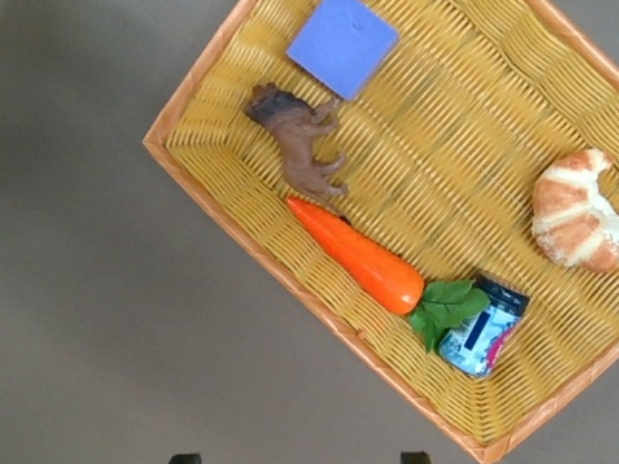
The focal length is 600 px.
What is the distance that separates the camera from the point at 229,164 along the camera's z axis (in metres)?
0.52

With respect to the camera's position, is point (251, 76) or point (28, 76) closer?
point (251, 76)

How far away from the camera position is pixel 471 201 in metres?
0.51

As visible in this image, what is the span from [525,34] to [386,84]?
117 mm

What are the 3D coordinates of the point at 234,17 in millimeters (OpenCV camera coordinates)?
(-55, -158, 453)

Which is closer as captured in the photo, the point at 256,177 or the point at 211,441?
the point at 256,177

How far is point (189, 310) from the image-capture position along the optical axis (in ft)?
1.86

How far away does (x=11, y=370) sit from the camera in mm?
612

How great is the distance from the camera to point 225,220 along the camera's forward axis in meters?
0.48

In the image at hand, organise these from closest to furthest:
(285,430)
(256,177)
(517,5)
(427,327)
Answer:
(517,5)
(427,327)
(256,177)
(285,430)

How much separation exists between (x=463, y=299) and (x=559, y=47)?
20.4 centimetres

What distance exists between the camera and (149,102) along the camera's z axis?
550mm

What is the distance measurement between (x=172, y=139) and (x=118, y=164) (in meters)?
0.10

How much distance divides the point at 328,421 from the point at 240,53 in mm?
336

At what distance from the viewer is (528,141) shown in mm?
490

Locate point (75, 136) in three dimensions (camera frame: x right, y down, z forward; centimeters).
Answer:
(-21.5, -8.7, 56.7)

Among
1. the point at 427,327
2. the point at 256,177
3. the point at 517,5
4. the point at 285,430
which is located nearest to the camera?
the point at 517,5

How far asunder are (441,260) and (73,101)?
14.31 inches

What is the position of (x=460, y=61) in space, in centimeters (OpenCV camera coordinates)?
(12.4, -14.0, 49.1)

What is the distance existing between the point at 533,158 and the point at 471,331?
0.15m

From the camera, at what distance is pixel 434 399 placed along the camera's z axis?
19.19 inches

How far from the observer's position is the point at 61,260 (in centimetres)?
58.6

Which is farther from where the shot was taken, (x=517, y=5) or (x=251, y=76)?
(x=251, y=76)
